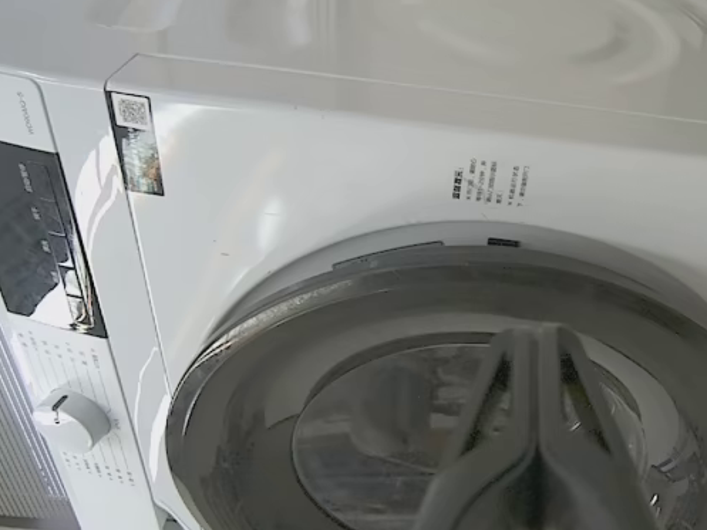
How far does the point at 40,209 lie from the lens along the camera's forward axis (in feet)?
1.661

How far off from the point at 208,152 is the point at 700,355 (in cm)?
33.2

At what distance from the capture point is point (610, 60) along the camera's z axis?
471 mm

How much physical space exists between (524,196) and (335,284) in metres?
0.127

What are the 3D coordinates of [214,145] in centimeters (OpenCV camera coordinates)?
(-8.1, -7.2, 43.8)

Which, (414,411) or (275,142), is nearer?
(275,142)

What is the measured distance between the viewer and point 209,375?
499 millimetres

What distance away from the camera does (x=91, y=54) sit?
458 millimetres

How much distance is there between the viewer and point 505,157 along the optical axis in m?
0.405

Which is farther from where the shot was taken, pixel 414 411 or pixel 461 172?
pixel 414 411

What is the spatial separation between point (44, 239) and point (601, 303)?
0.374 meters

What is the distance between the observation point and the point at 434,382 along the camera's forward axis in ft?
1.796

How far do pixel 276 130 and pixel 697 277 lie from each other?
28.6 centimetres

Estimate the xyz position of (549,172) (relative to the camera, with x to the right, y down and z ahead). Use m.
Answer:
(0.117, -0.056, 0.405)

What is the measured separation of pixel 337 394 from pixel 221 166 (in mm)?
196

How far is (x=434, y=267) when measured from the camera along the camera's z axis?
40.9cm

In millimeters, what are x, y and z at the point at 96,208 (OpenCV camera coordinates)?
(-161, -37, 487)

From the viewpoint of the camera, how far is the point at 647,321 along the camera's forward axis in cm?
40.7

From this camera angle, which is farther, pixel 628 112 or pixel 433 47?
pixel 433 47

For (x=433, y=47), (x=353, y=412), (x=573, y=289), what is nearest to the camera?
(x=573, y=289)

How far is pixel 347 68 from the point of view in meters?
0.443

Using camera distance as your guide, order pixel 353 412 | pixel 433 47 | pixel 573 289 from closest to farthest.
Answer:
1. pixel 573 289
2. pixel 433 47
3. pixel 353 412

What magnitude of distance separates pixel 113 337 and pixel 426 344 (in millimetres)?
232
